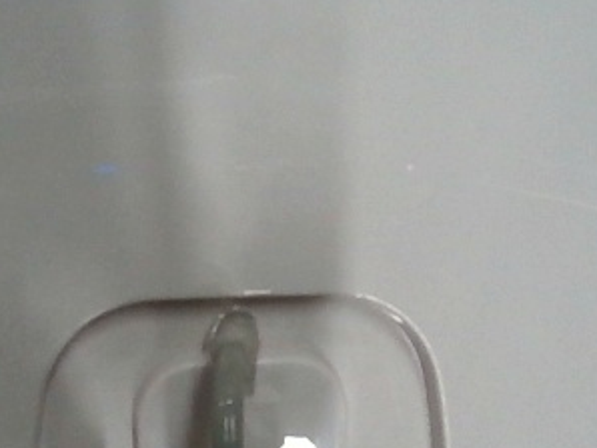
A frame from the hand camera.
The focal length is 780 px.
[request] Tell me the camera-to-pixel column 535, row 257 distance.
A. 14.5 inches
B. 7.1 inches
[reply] B
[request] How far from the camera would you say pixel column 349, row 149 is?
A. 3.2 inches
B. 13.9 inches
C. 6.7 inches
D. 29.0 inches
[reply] C
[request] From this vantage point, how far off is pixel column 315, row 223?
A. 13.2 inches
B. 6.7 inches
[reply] B
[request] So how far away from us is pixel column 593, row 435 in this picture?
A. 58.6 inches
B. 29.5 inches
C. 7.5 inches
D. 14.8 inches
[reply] C
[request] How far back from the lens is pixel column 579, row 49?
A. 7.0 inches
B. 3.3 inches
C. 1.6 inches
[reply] A
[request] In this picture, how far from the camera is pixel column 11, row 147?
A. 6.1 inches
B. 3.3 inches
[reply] A
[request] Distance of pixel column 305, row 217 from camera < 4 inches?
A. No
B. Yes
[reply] A
